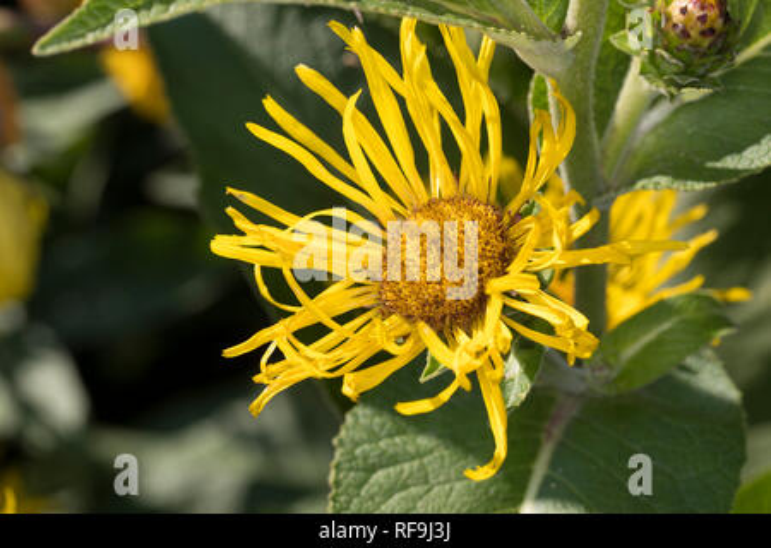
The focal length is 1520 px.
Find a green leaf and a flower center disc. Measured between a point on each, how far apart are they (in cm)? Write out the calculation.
Green leaf: pixel (547, 447), depth ≈ 32.3 cm
Flower center disc: pixel (444, 262), depth ≈ 28.8 cm
Difference in the image plane ≈ 4.6 cm
Depth difference = 32.3 - 28.8 = 3.5 cm
Straight-line distance = √(difference in the image plane² + depth difference²) = √(4.6² + 3.5²) = 5.8 cm
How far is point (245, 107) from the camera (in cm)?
36.8
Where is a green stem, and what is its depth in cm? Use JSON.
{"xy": [626, 120], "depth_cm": 29.5}
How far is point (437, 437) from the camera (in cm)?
32.1
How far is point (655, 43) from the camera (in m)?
0.275
